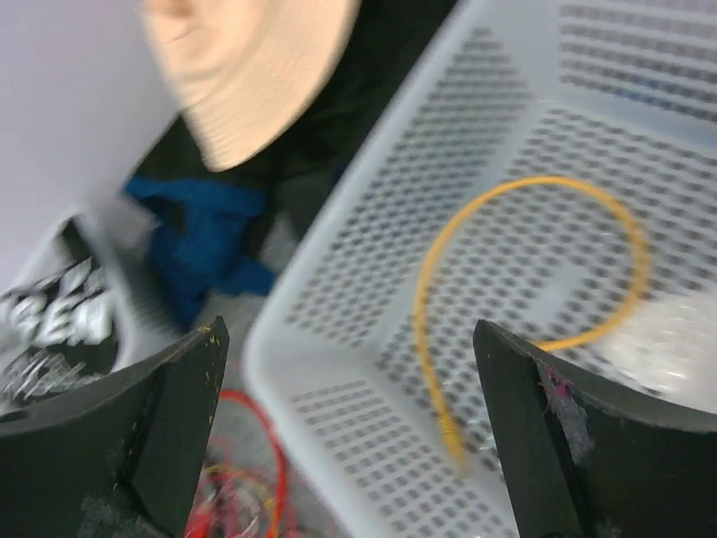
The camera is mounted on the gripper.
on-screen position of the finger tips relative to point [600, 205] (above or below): below
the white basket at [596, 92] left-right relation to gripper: right
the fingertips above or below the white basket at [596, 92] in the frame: below
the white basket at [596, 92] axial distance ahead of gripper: 8.7 inches
